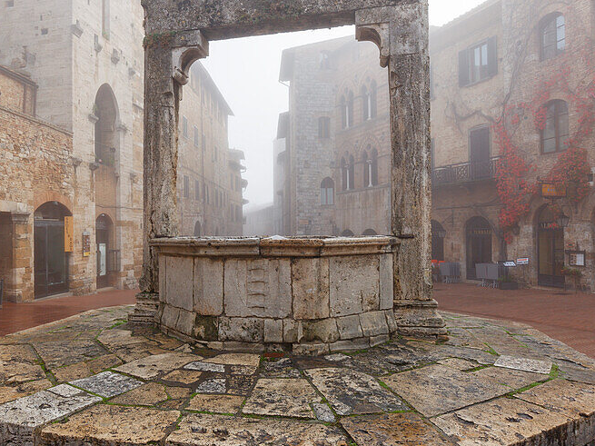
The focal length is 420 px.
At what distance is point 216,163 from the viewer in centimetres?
3237

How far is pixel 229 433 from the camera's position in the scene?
7.42ft

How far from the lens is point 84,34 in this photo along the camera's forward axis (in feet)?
46.1

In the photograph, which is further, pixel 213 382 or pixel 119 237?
pixel 119 237

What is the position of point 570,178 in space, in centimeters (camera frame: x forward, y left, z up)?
(1523, -833, 138)

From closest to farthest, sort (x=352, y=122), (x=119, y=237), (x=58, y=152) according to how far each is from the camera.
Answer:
(x=58, y=152)
(x=119, y=237)
(x=352, y=122)

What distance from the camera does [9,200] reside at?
9.97m

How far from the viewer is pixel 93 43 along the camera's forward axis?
47.8 feet

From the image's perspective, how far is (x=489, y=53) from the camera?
18.8 metres

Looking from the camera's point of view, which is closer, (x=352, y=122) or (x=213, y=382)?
(x=213, y=382)

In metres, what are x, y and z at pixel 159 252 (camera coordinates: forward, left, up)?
(4.79, 1.67, -0.35)

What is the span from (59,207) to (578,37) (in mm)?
17690

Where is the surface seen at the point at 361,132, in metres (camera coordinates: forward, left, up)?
(23.62, -3.11, 4.84)

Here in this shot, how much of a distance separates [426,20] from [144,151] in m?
3.58

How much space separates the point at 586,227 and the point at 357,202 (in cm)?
1016

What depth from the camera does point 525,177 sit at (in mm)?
16734

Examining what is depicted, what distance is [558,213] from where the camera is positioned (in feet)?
52.0

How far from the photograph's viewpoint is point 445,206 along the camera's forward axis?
1943cm

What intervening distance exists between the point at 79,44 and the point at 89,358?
45.8 ft

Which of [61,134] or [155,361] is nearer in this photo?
[155,361]

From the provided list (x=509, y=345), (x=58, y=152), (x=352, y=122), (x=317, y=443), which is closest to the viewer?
(x=317, y=443)

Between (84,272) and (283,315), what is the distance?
11867 millimetres

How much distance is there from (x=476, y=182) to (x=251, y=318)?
52.7 ft
